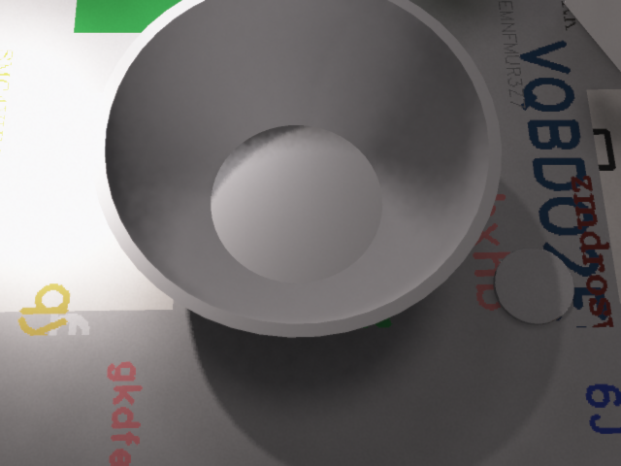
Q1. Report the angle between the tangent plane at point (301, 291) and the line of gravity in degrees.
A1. ~36 deg

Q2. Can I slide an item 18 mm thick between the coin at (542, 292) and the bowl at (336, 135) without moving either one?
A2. yes

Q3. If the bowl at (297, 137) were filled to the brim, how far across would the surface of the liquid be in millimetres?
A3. ~104 mm

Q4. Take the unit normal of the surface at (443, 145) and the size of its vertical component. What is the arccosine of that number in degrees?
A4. ~60 deg

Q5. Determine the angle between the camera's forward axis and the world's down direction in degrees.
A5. ~21 deg

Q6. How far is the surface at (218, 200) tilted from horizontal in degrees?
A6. ~0 deg

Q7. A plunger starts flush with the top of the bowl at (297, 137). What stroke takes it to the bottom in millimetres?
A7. ~43 mm

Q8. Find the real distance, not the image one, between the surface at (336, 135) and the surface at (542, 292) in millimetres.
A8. ~83 mm

